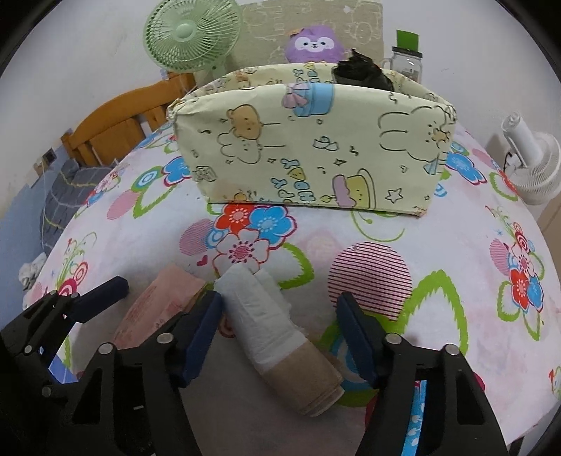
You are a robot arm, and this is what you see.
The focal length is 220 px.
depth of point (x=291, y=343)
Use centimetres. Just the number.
9.9
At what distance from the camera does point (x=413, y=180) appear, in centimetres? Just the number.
12.6
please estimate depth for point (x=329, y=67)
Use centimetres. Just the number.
18.3
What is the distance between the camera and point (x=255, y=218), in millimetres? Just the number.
175
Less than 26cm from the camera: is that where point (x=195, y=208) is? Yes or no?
yes
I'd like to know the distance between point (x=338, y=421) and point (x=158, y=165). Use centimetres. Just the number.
35.2
